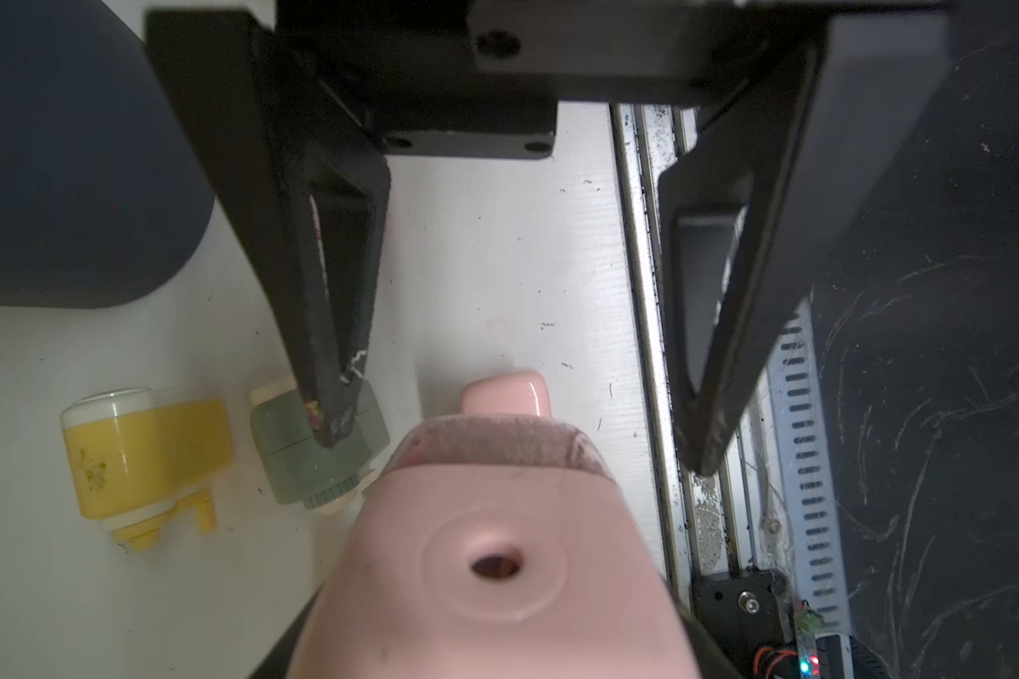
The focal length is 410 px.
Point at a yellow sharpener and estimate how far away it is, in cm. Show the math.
Position in the image: (147, 442)
Edges: (138, 388), (164, 524)
Span in the image = sqrt((164 - 138)^2 + (524 - 388)^2) = 138 px
True span ≈ 7.8 cm
Depth = focal length * true span / span in the image = 410 * 7.8 / 138 = 23.2 cm
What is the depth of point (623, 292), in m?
0.31
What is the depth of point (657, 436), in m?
0.31
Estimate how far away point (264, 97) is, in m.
0.06
